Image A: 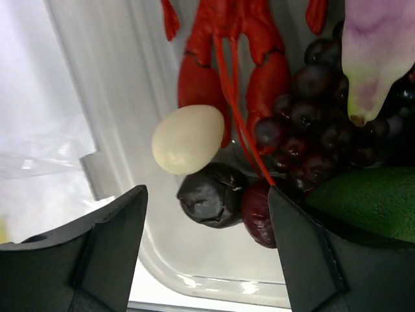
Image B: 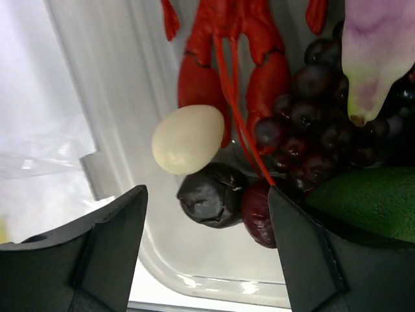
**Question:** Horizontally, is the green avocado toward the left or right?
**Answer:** right

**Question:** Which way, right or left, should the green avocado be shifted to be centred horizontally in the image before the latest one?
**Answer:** left

